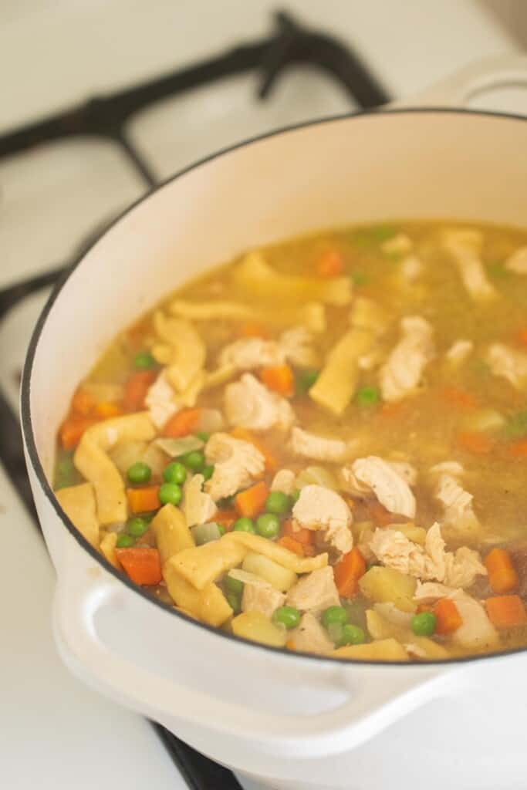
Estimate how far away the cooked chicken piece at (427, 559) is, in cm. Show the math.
Opposite edges: (374, 530), (485, 574)
Physical span ~ 4.1 cm
Span in the image = sqrt((485 - 374)**2 + (574 - 530)**2) = 119 px
Focal length ~ 1900 px
Distance from the camera = focal length * physical span / span in the image = 1900 * 4.1 / 119 = 65.5 cm
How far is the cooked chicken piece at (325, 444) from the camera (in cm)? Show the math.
Opposite edges: (289, 439), (353, 455)
Physical span ~ 2.4 cm
Span in the image = sqrt((353 - 289)**2 + (455 - 439)**2) = 66 px
Distance from the camera = focal length * physical span / span in the image = 1900 * 2.4 / 66 = 69.1 cm
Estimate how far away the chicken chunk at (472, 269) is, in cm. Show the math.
Opposite edges: (459, 228), (477, 301)
Physical span ~ 3.0 cm
Span in the image = sqrt((477 - 459)**2 + (301 - 228)**2) = 75 px
Distance from the camera = focal length * physical span / span in the image = 1900 * 3.0 / 75 = 76.0 cm
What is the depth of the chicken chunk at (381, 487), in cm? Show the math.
Opposite edges: (342, 468), (416, 509)
Physical span ~ 3.0 cm
Span in the image = sqrt((416 - 342)**2 + (509 - 468)**2) = 85 px
Distance from the camera = focal length * physical span / span in the image = 1900 * 3.0 / 85 = 67.1 cm
